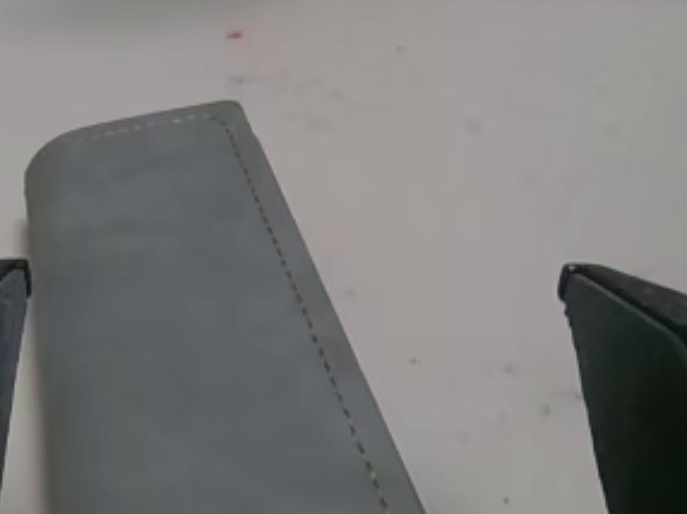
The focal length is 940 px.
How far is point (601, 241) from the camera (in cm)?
22.9
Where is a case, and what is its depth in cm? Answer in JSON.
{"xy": [205, 371], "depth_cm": 16.7}
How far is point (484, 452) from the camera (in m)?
0.181
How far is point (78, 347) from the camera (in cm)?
17.4
